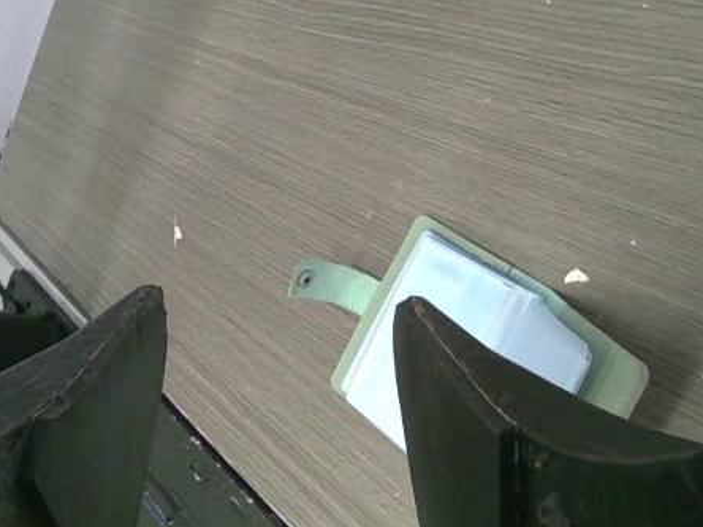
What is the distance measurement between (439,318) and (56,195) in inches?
21.66

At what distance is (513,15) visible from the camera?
1.101 feet

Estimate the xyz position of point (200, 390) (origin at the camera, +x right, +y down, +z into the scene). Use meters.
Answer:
(-0.099, 0.082, 0.441)

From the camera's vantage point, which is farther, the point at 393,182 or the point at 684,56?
the point at 393,182

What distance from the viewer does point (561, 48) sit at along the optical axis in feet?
1.046

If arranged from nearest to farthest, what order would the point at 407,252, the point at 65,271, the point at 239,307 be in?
the point at 407,252 → the point at 239,307 → the point at 65,271

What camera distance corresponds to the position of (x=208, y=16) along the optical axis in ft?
1.596

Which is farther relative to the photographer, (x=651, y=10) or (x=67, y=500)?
(x=651, y=10)

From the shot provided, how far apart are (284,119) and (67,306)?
266mm

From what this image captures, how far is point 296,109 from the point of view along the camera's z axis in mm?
419

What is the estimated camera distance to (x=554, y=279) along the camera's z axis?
0.309 metres

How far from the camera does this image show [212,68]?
0.475 metres

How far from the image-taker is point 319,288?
356mm

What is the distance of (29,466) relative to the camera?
69 mm

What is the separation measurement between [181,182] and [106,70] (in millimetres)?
164

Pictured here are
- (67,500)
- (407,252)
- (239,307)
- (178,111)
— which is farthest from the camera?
(178,111)

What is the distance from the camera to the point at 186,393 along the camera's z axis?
0.450 metres

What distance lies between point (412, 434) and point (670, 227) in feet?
0.658

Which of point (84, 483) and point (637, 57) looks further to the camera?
point (637, 57)

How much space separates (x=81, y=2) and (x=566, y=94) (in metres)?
0.490

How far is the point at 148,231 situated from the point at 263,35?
0.550 ft

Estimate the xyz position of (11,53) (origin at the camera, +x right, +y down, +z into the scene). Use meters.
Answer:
(-0.376, -0.233, 0.714)

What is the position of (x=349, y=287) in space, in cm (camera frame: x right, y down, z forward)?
(-0.2, 1.2, 36.8)
